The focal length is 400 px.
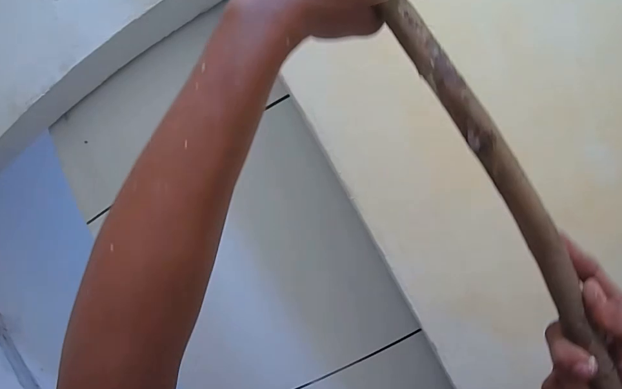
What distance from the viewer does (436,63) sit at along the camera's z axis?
22.7 centimetres

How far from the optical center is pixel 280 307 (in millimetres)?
561

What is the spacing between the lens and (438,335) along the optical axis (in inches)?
17.94

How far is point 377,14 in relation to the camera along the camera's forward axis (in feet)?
0.817

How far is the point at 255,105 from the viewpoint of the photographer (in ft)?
0.706

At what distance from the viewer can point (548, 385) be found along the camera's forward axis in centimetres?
21.1

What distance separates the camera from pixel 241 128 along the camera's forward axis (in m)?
0.213

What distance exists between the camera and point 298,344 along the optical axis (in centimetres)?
56.9

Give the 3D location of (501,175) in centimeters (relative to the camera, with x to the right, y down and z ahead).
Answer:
(11.2, -1.1, 21.6)

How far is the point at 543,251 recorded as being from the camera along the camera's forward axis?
0.671 ft

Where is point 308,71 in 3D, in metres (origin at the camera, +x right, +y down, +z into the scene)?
(-0.003, -0.141, 0.441)

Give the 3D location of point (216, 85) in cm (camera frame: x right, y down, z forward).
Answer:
(-5.0, -5.8, 20.2)
